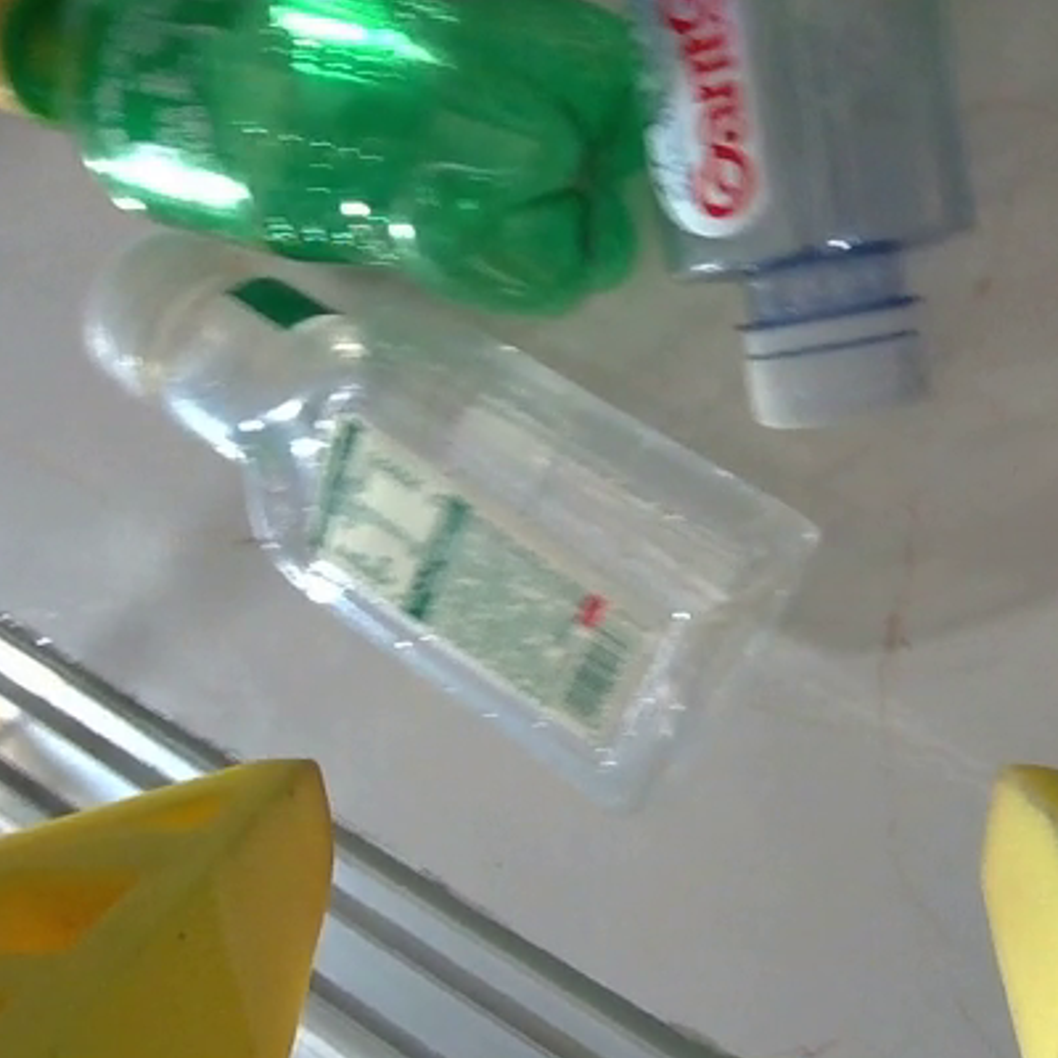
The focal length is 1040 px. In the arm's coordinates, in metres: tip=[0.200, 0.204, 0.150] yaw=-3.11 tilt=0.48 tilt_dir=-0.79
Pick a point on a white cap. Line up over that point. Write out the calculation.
White cap: at (834, 342)
Where the gripper would land: (867, 525)
Gap right in the picture ≈ -0.001 m
Gap up in the picture ≈ 0.040 m
Picture right, in the arm's axes = (cos(yaw), sin(yaw)) = (cos(-3.11), sin(-3.11)) = (-1.000, -0.032)
Picture up, in the arm's axes = (-sin(yaw), cos(yaw)) = (0.032, -1.000)
Move = gap right × picture right + gap up × picture up = -0.001 × (-1.000, -0.032) + 0.040 × (0.032, -1.000) = (0.002, -0.040) m
Goal = tip + move = (0.200, 0.204) + (0.002, -0.040) = (0.202, 0.164) m
Length of the move = √(0.002² + (-0.040)²) = 0.040 m
Lined up to begin with (within 0.02 m)? 0.040 ≥ 0.02, so no
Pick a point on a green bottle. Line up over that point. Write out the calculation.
Green bottle: at (310, 109)
Where the gripper would land: (867, 525)
Gap right in the picture ≈ -0.095 m
Gap up in the picture ≈ 0.081 m
Picture right, in the arm's axes = (cos(yaw), sin(yaw)) = (cos(-3.11), sin(-3.11)) = (-1.000, -0.032)
Picture up, in the arm's axes = (-sin(yaw), cos(yaw)) = (0.032, -1.000)
Move = gap right × picture right + gap up × picture up = -0.095 × (-1.000, -0.032) + 0.081 × (0.032, -1.000) = (0.098, -0.078) m
Goal = tip + move = (0.200, 0.204) + (0.098, -0.078) = (0.298, 0.126) m
Length of the move = √(0.098² + (-0.078)²) = 0.125 m
Lined up to begin with (within 0.02 m)? 0.125 ≥ 0.02, so no
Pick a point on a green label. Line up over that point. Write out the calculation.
Green label: at (398, 532)
Where the gripper would land: (867, 525)
Gap right in the picture ≈ -0.078 m
Gap up in the picture ≈ 0.004 m
Picture right, in the arm's axes = (cos(yaw), sin(yaw)) = (cos(-3.11), sin(-3.11)) = (-1.000, -0.032)
Picture up, in the arm's axes = (-sin(yaw), cos(yaw)) = (0.032, -1.000)
Move = gap right × picture right + gap up × picture up = -0.078 × (-1.000, -0.032) + 0.004 × (0.032, -1.000) = (0.078, -0.002) m
Goal = tip + move = (0.200, 0.204) + (0.078, -0.002) = (0.278, 0.202) m
Length of the move = √(0.078² + (-0.002)²) = 0.078 m
Lined up to begin with (within 0.02 m)? 0.078 ≥ 0.02, so no
